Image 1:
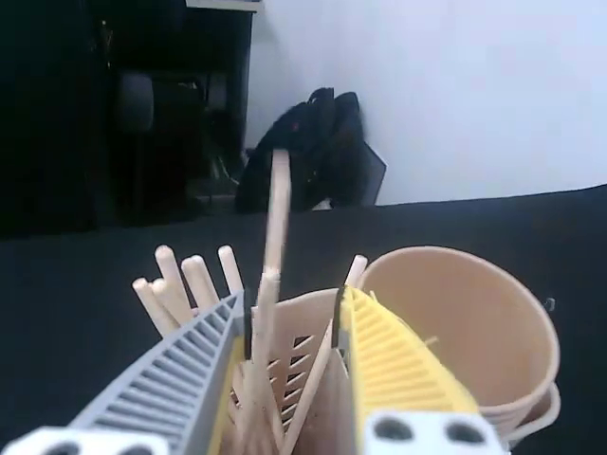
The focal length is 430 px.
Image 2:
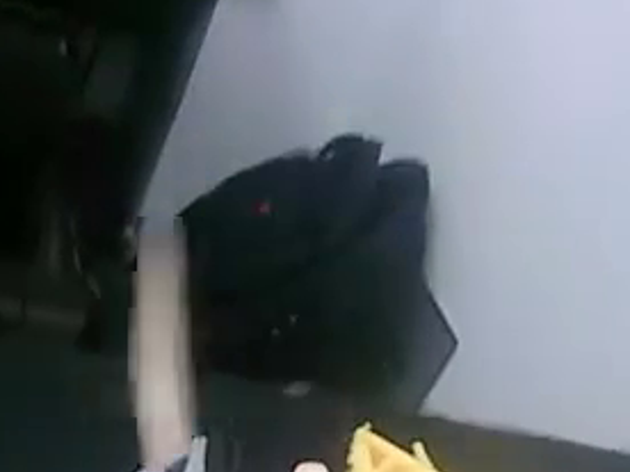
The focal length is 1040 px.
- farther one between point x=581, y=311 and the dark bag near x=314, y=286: dark bag near x=314, y=286
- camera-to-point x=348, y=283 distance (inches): 47.3
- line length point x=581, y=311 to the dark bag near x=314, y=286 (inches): 14.0
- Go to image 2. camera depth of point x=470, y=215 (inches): 44.7
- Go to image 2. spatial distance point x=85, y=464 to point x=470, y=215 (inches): 30.0
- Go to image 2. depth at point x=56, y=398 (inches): 18.1
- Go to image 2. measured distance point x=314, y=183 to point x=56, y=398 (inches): 32.1
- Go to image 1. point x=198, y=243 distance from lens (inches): 17.5
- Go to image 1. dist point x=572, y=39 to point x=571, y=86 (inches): 2.6
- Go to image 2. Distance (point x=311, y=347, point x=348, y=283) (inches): 4.0
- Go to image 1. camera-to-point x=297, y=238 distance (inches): 18.4
